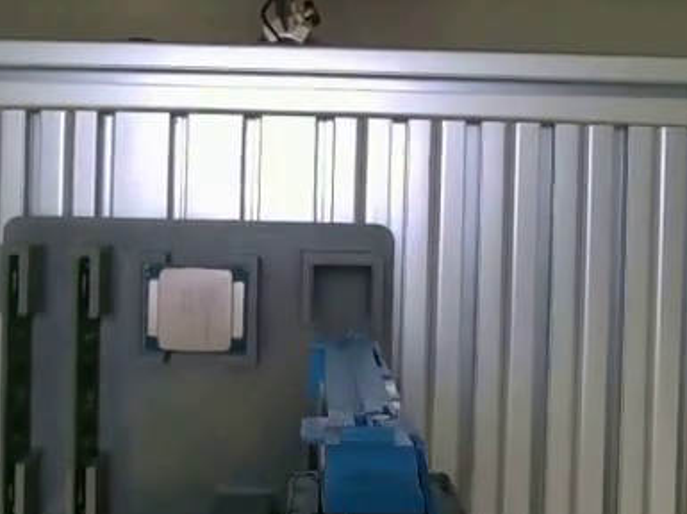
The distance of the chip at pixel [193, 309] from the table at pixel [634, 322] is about 9 in.
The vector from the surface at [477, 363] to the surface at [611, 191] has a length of 5 in.
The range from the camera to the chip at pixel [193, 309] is 14 in.
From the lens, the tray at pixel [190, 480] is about 15 in away.
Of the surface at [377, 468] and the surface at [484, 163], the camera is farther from the surface at [484, 163].
